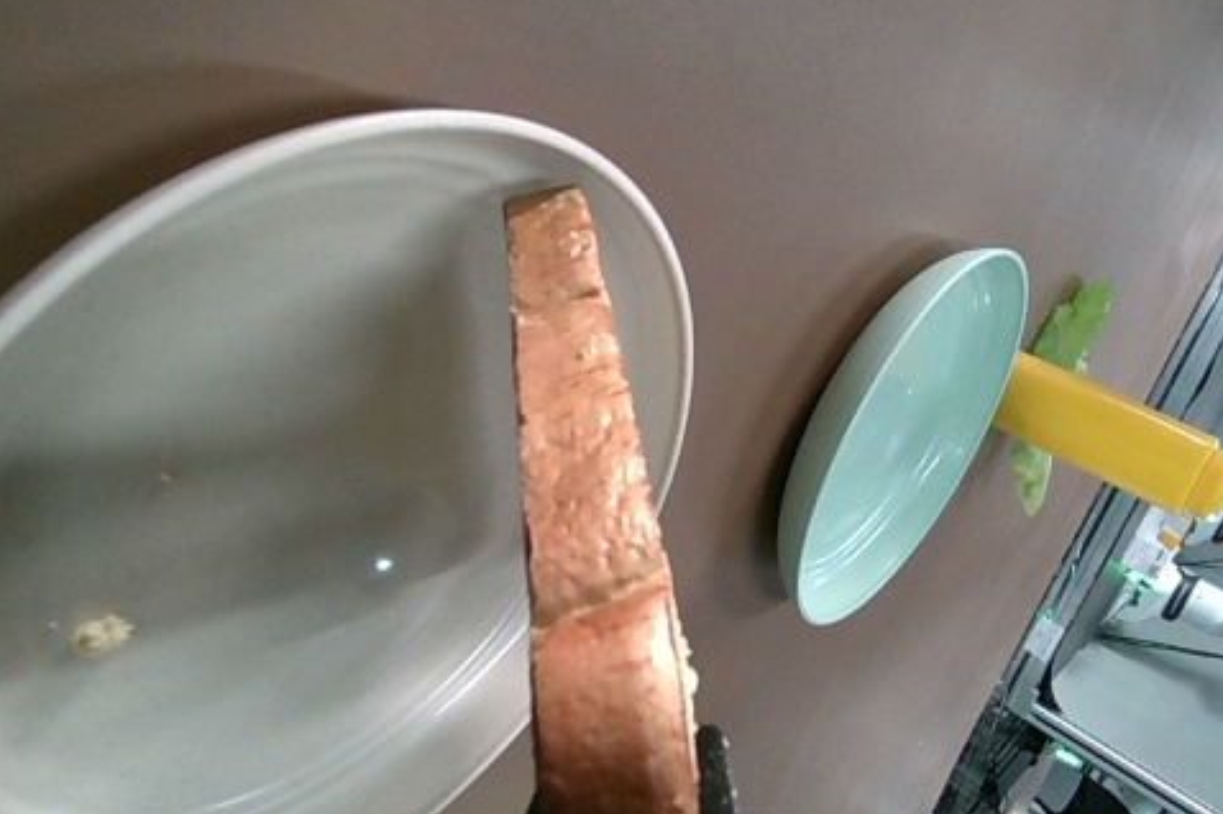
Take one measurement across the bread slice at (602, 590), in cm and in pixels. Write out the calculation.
Real size ≈ 1.8 cm
Edge pixels: (531, 594), (671, 587)
Apparent size = √((671 - 531)² + (594 - 587)²) = 140 px
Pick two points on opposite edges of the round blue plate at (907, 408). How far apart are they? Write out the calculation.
Real size ≈ 18.5 cm
Edge pixels: (798, 608), (994, 249)
Apparent size = √((994 - 798)² + (608 - 249)²) = 409 px
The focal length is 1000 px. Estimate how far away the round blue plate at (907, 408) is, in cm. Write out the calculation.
Distance = focal length × real size / apparent size = 1000 × 18.5 / 409 = 45.2 cm
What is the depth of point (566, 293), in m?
0.170
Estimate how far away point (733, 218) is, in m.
0.308
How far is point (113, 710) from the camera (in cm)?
19.5
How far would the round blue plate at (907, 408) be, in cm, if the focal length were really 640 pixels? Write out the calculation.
Distance = focal length × real size / apparent size = 640 × 18.5 / 409 = 28.9 cm
